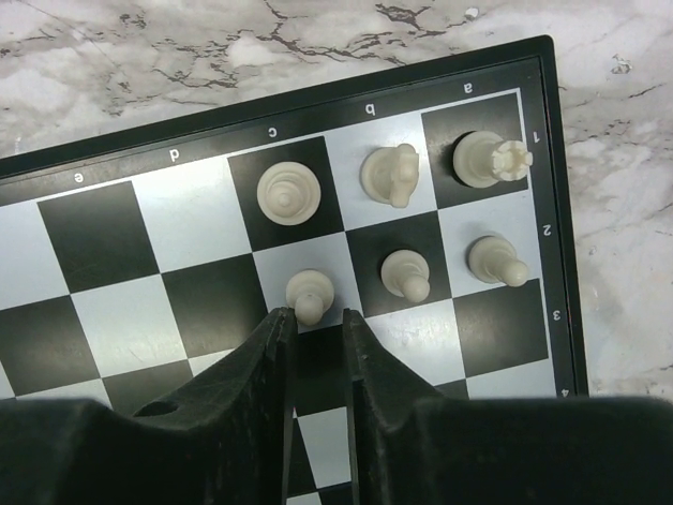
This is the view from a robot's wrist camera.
Projected onto the approach axis, the distance from the fingertips to the board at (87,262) comes to 1.7 centimeters.
The TCP must translate sideways to align with the board, by 7.7 centimeters left.
